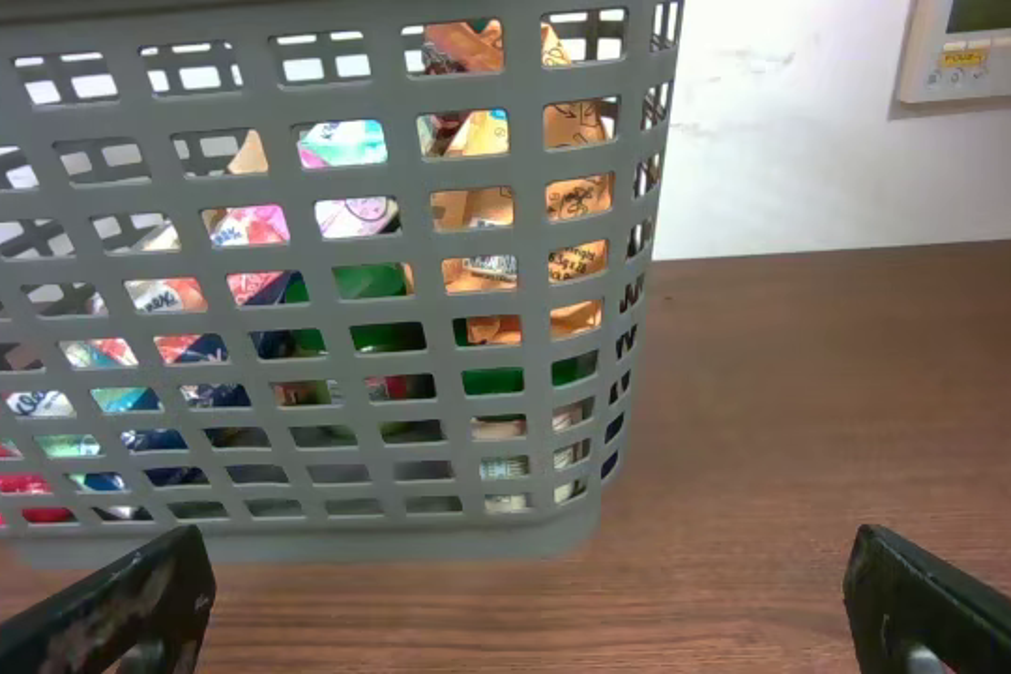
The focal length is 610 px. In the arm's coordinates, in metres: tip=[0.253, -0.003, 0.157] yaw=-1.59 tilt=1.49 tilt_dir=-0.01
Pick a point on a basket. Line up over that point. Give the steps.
Basket: pixel (384, 422)
Where the gripper would land: below the picture
Error right in the picture: about -0.066 m
Error up in the picture: about 0.131 m
Picture right, in the arm's axes = (cos(yaw), sin(yaw)) = (cos(-1.59), sin(-1.59)) = (-0.019, -1.000)
Picture up, in the arm's axes = (-sin(yaw), cos(yaw)) = (1.000, -0.019)
Move = error right * picture right + error up * picture up = -0.066 * (-0.019, -1.000) + 0.131 * (1.000, -0.019) = (0.132, 0.064) m
Target = tip + move = (0.253, -0.003) + (0.132, 0.064) = (0.385, 0.061) m
Length of the move = sqrt(0.132^2 + 0.064^2) = 0.147 m
Lined up before the move (within 0.02 m)? 0.147 >= 0.02, so no
